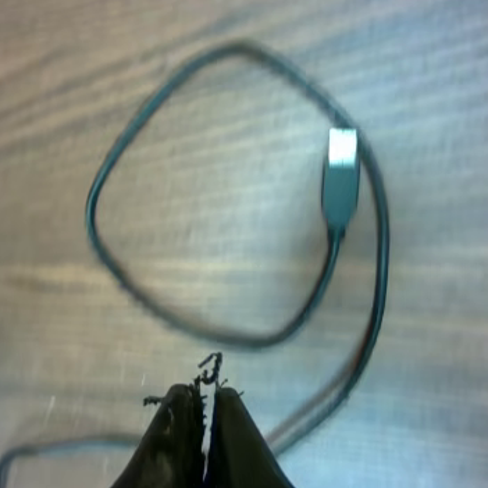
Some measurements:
longest dimension the black plug seen at 342,164
Measure in centimetres. No need to be exact. Say it as you would aloud.
Five centimetres.
Would the black plug seen at 342,164 make it through a 4 centimetres-wide passage?
Yes.
